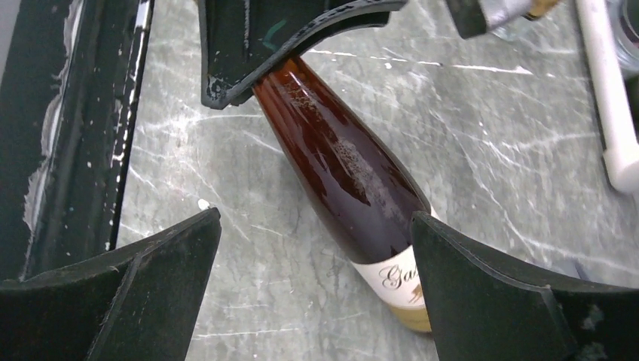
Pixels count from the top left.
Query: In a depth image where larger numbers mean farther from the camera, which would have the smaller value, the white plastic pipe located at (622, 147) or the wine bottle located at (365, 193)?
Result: The wine bottle
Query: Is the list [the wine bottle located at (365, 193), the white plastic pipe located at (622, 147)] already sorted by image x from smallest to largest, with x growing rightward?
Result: Yes
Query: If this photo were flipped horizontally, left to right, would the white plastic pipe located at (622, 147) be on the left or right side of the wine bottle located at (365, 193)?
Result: Left
